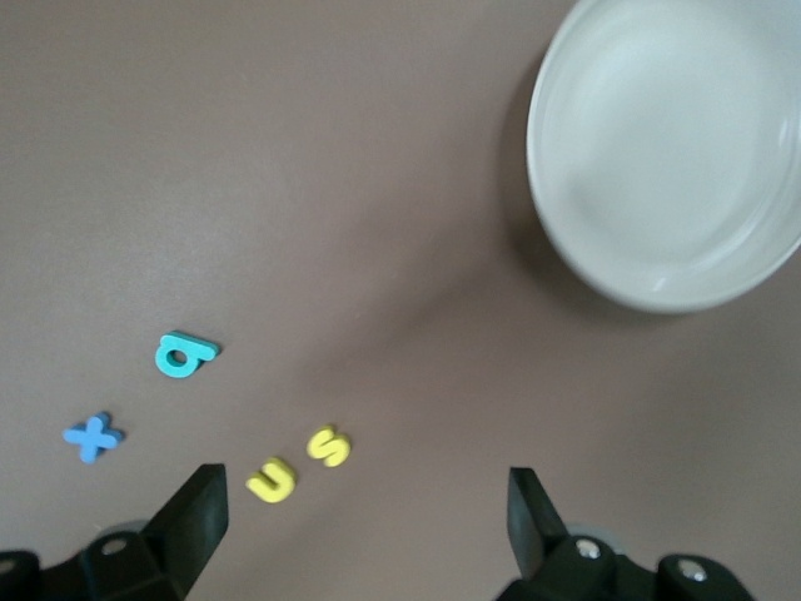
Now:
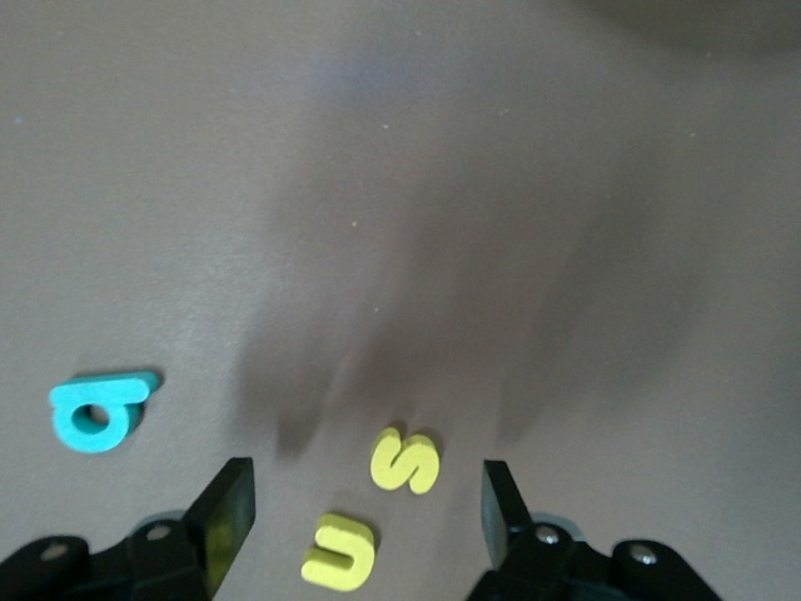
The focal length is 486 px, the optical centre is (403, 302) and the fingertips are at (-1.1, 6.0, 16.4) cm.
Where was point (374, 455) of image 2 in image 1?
[312, 437]
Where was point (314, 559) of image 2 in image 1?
[256, 478]
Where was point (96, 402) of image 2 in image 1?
[183, 351]
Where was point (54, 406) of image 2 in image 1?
[160, 344]
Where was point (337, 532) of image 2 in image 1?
[276, 469]
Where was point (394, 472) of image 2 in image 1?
[320, 450]
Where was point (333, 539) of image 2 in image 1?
[272, 471]
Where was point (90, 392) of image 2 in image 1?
[183, 345]
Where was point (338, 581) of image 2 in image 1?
[266, 495]
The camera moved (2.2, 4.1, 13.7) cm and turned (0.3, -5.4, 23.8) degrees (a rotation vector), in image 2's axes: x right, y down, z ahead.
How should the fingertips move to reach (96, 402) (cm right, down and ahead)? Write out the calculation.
Same point in image 1: (183, 351)
Lens distortion: small
With the camera's turn undone = (183, 351) rotated by (-0.3, 5.4, -23.8) degrees = (272, 424)
Parallax in x = 272 - 96 = 176 px
Pixels from centre = 272 - 403 = -131 px
Depth = (focal length * move right - pixels from centre * move ahead) / parallax = (486 * 2.2 - (-131) * 13.7) / 176 = (1069.2 - (-1794.7)) / 176 = 2863.9 / 176 = 16.3 cm
Right of the camera ≈ -10.5 cm
Down from the camera ≈ 3.4 cm
From the fingertips = (right, down, depth) - fingertips = (-10.5, 3.4, 16.3) - (-1.1, 6.0, 16.4) = (-9.4, -2.6, -0.1) cm
Would the fingertips close on that exact spot? no
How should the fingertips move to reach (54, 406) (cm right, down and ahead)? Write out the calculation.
Same point in image 1: (160, 344)
Lens distortion: small
With the camera's turn undone = (160, 344) rotated by (-0.3, 5.4, -23.8) degrees = (250, 427)
Parallax in x = 250 - 54 = 196 px
Pixels from centre = 250 - 403 = -153 px
Depth = (focal length * move right - pixels from centre * move ahead) / parallax = (486 * 2.2 - (-153) * 13.7) / 196 = (1069.2 - (-2096.1)) / 196 = 3165.3 / 196 = 16.1 cm
Right of the camera ≈ -11.7 cm
Down from the camera ≈ 3.5 cm
From the fingertips = (right, down, depth) - fingertips = (-11.7, 3.5, 16.1) - (-1.1, 6.0, 16.4) = (-10.6, -2.5, -0.3) cm
Would the fingertips close on that exact spot? no
